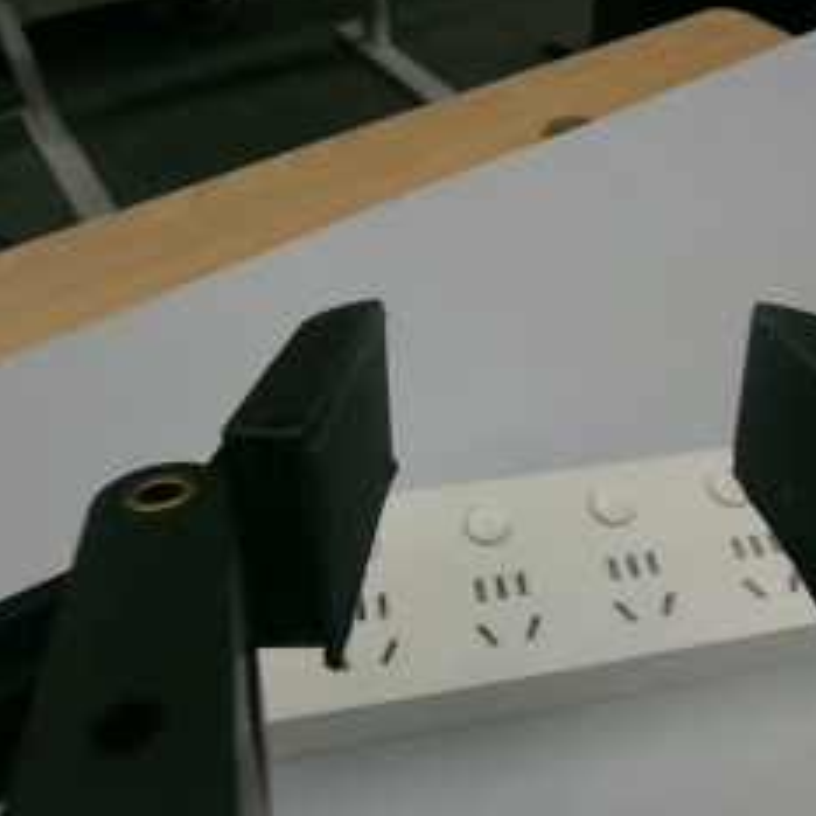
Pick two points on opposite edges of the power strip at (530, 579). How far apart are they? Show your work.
True span ≈ 7.2 cm
Opposite edges: (512, 479), (554, 706)
Span in pixels = √((554 - 512)² + (706 - 479)²) = 231 px
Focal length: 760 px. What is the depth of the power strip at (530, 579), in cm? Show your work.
Depth = focal length × true span / span in pixels = 760 × 7.2 / 231 = 23.7 cm
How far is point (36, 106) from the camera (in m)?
1.485
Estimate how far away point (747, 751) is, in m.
0.234
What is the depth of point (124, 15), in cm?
191.4
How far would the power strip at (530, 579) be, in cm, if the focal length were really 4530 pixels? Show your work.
Depth = focal length × true span / span in pixels = 4530 × 7.2 / 231 = 141.2 cm
